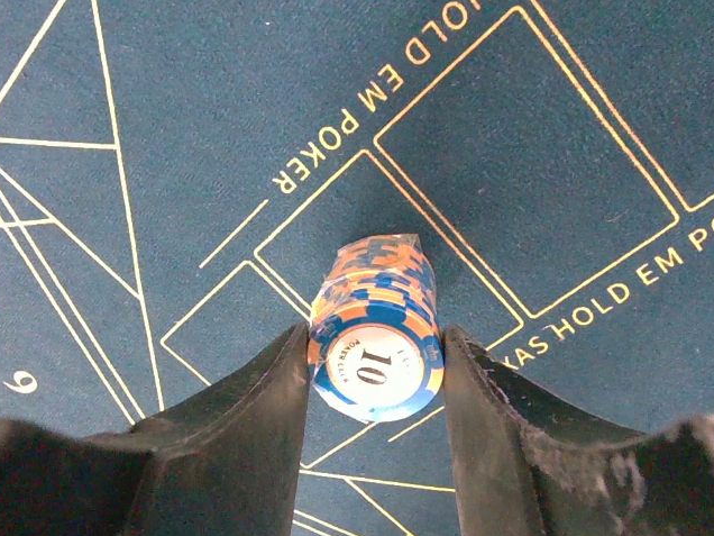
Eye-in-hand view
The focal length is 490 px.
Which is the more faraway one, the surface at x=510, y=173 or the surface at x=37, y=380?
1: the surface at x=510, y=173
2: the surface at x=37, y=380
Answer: 2
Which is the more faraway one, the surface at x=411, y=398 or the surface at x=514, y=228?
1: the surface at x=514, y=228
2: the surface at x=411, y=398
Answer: 1
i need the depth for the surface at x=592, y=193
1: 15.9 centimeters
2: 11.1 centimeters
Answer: 1
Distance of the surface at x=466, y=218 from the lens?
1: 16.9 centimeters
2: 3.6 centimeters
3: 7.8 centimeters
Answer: 1
